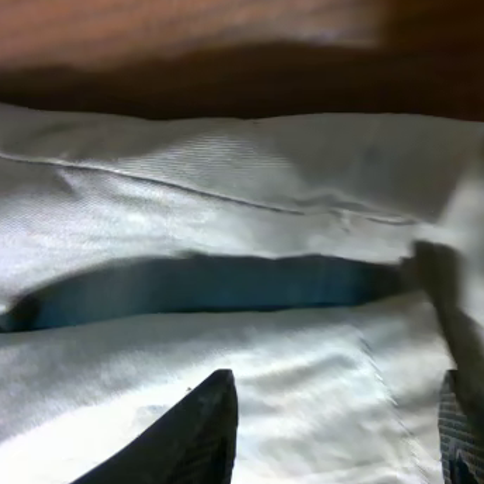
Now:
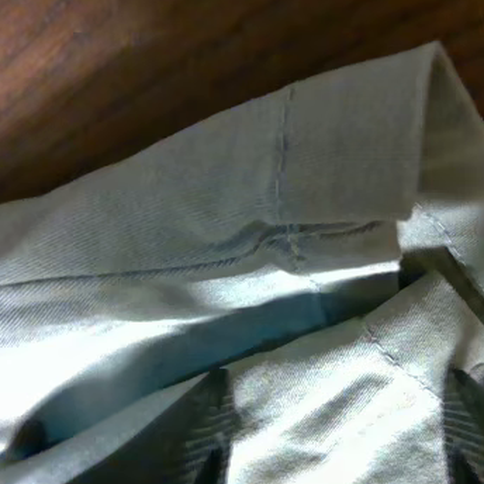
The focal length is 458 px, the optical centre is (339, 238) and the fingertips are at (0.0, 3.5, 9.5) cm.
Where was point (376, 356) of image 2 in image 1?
[355, 340]
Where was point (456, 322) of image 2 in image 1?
[427, 336]
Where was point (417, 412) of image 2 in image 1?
[366, 397]
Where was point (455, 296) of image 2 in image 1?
[433, 314]
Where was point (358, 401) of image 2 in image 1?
[323, 374]
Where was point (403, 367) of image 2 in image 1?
[371, 358]
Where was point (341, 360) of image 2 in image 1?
[324, 334]
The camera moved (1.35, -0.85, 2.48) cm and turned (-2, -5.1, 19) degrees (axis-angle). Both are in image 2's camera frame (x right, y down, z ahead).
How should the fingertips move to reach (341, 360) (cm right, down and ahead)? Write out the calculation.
Match in image 1: (324, 334)
Lens distortion: small
Corrected for the turn = (324, 334) rotated by (2, 5.1, -19) degrees = (393, 311)
Parallax in x = 393 - 341 = 52 px
Pixels from centre = 393 - 339 = 54 px
Depth = (focal length * move right - pixels from centre * move ahead) / parallax = (458 * 1.35 - 54 * 2.48) / 52 = (618.3 - 133.92) / 52 = 484.38 / 52 = 9.3 cm
Right of the camera = (x - centre x) * depth / focal length = (341 - 339) * 9.3 / 458 = 0.0 cm
Down from the camera = (y - centre y) * depth / focal length = (360 - 238) * 9.3 / 458 = 2.5 cm
From the fingertips = (right, down, depth) - fingertips = (0.0, 2.5, 9.3) - (0.0, 3.5, 9.5) = (0.0, -1.0, -0.2) cm
If I closed now, would that point be between the fingertips? yes
